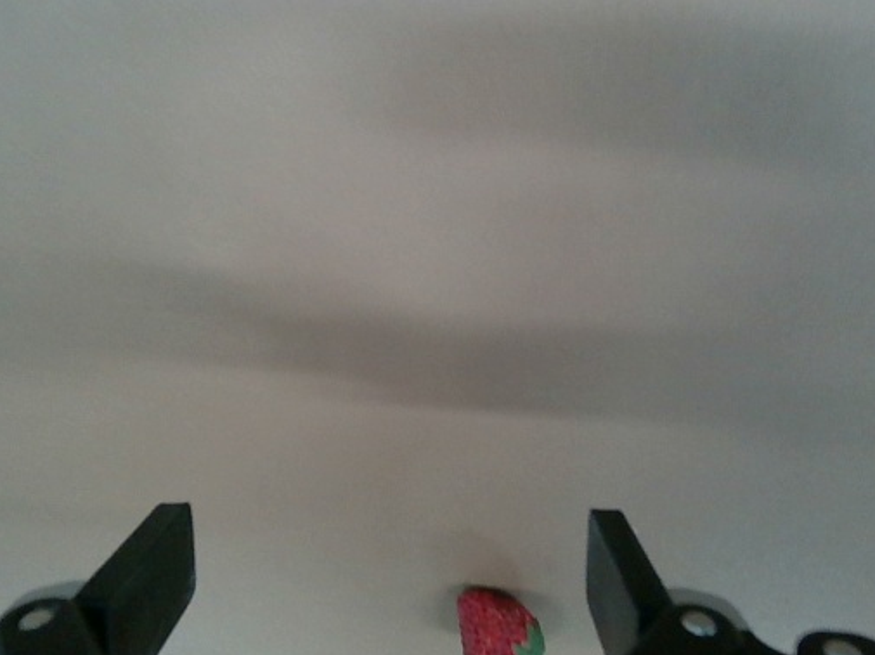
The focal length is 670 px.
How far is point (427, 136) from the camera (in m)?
0.204
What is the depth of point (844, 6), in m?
0.186
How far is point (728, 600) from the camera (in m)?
0.284
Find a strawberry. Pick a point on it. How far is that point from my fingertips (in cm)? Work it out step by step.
Where the fingertips would meet: pixel (396, 520), depth ≈ 16.4 cm
Strawberry: pixel (499, 629), depth ≈ 27.0 cm
Ahead = object depth − fingertip depth = 27.0 − 16.4 = 10.6 cm
Right of the fingertips ≈ 3.5 cm
Down from the fingertips ≈ 8.3 cm
Distance = √(ahead² + right² + down²) = √(10.6² + 3.5² + 8.3²) = 13.9 cm
